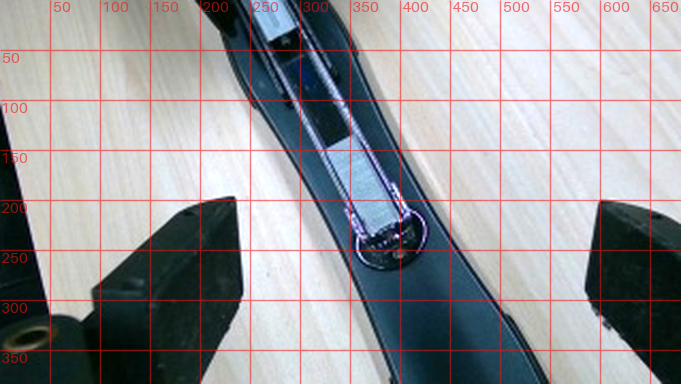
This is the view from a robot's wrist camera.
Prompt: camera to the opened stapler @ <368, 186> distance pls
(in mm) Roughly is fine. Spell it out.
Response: One hundred fifty-three millimetres.

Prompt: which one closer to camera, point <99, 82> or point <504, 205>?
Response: Point <504, 205>.

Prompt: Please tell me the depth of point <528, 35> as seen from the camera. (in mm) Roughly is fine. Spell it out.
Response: Two hundred millimetres.

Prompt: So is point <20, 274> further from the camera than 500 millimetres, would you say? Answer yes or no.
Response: No.

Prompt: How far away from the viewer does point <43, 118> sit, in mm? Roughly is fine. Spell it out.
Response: Two hundred thirty-seven millimetres.

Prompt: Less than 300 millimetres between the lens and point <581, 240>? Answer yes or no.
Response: Yes.

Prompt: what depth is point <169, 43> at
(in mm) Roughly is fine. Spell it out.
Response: Two hundred thirty-five millimetres.

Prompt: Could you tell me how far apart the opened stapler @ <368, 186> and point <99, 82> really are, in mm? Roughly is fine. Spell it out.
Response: One hundred sixty-two millimetres.

